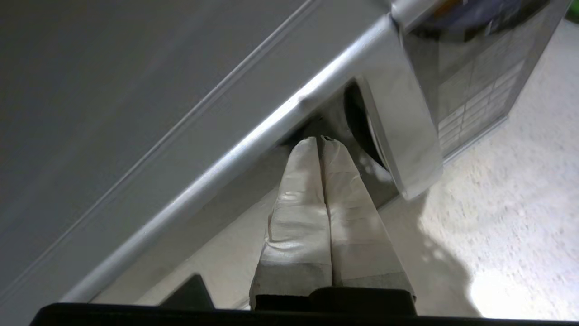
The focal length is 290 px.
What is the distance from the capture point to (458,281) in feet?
1.000

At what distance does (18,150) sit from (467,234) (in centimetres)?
39.2

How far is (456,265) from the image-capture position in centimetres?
30.9

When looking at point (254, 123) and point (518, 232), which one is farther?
point (518, 232)

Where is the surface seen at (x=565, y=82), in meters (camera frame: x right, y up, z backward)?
(0.296, 0.089, -0.310)

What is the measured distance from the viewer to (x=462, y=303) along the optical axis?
29.9 centimetres

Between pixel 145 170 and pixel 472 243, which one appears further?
pixel 472 243

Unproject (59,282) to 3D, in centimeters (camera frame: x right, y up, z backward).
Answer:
(-10.4, -5.3, -12.8)

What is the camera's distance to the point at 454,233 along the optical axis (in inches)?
12.51

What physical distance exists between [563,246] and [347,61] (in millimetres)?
324

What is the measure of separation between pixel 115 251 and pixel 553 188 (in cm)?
38.0

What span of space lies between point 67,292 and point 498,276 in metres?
0.356

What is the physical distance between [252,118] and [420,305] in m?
0.316

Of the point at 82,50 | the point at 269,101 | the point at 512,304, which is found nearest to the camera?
the point at 269,101

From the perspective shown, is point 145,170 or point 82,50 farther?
point 82,50

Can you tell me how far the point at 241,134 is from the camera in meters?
0.104

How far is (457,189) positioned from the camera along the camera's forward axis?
1.074ft

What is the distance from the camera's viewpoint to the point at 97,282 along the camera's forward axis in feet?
0.399

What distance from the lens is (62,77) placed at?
0.168m

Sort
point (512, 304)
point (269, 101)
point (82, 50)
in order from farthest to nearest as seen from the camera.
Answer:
point (512, 304)
point (82, 50)
point (269, 101)

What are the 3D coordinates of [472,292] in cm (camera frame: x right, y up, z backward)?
(18.7, -13.2, -29.8)

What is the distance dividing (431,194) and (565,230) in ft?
0.400

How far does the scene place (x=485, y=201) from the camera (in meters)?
0.313
